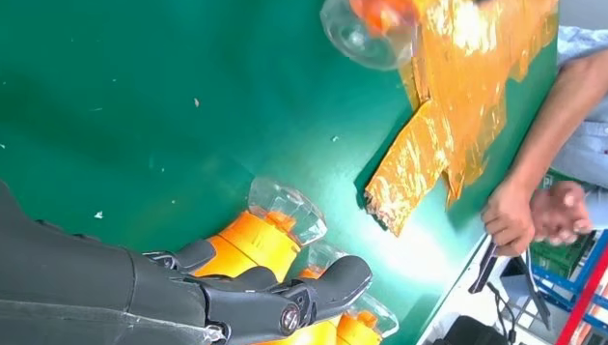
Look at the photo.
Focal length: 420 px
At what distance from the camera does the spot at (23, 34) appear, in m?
0.170 meters
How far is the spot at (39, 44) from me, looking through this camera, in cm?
17.6 centimeters
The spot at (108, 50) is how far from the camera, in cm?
19.8 centimeters
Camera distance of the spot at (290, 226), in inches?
11.3 inches
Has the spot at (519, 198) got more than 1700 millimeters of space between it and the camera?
no
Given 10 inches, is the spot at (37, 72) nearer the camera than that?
yes
